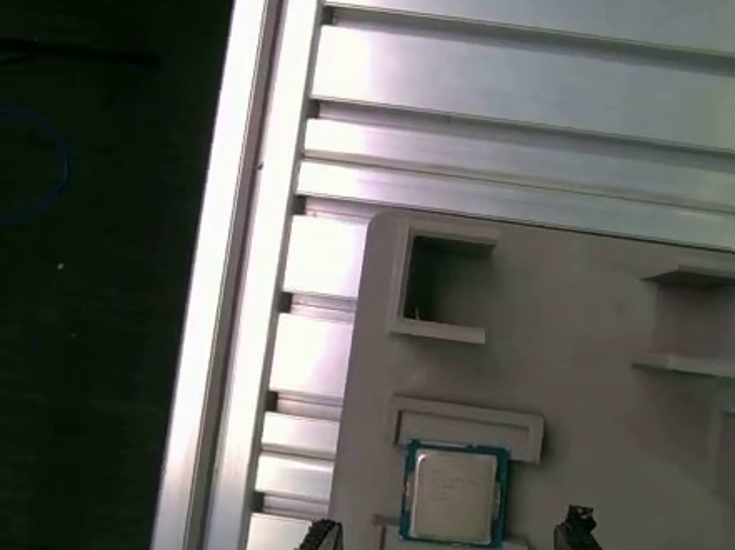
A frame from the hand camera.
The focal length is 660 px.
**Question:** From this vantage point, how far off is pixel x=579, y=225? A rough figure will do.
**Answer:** About 26 centimeters

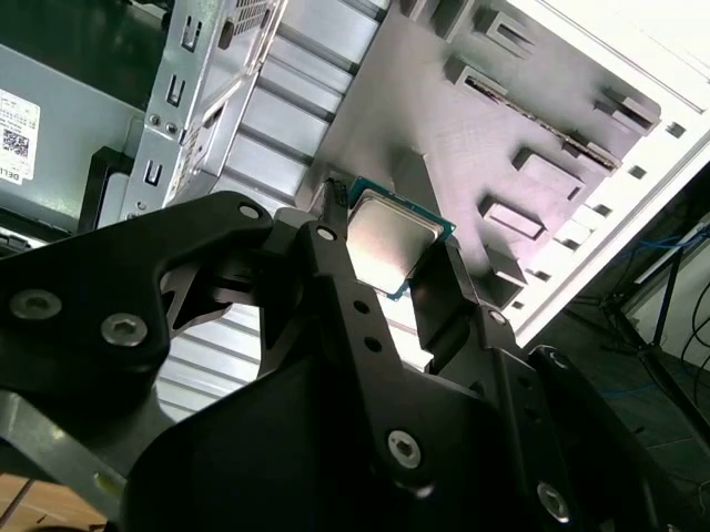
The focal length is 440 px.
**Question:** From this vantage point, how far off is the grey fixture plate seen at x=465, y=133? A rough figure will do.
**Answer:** About 34 centimeters

